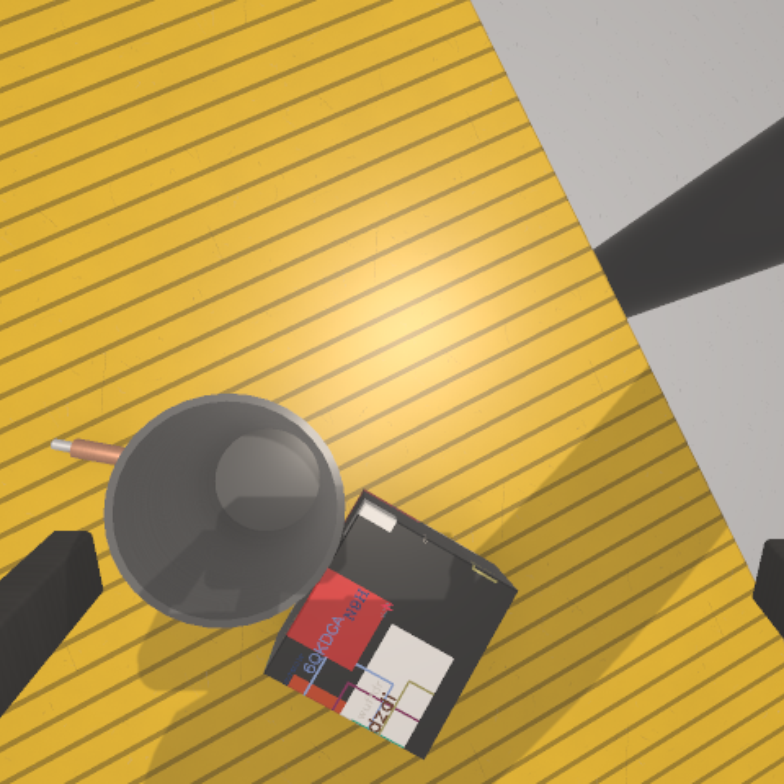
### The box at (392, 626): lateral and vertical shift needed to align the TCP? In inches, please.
left: 0.7, down: 5.4

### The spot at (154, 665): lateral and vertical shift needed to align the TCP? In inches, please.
left: 5.7, down: 7.1

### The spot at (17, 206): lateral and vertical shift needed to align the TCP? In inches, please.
left: 8.6, up: 1.9

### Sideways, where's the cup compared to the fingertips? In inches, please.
left: 4.3

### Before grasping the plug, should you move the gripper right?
nope

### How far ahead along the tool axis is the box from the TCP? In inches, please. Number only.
5.7

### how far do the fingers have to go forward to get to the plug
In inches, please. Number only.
7.7

